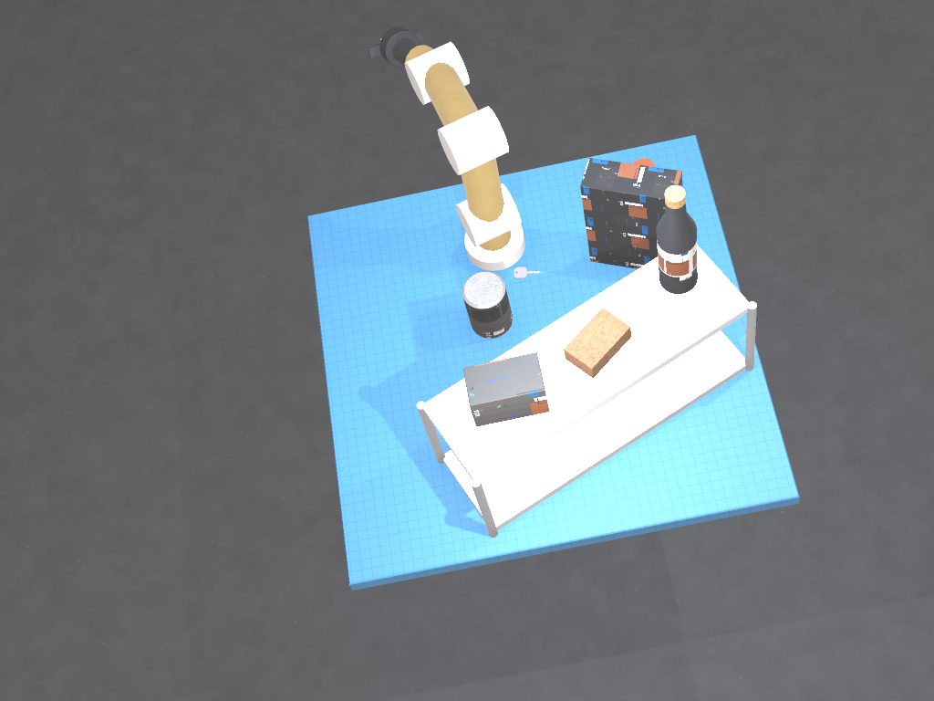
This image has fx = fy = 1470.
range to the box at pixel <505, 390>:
7.2 feet.
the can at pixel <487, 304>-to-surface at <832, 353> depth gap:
2.4 feet.
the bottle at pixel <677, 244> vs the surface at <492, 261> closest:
The bottle at pixel <677, 244>.
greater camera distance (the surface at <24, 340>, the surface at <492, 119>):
The surface at <24, 340>.
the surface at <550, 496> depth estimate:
7.8 feet.
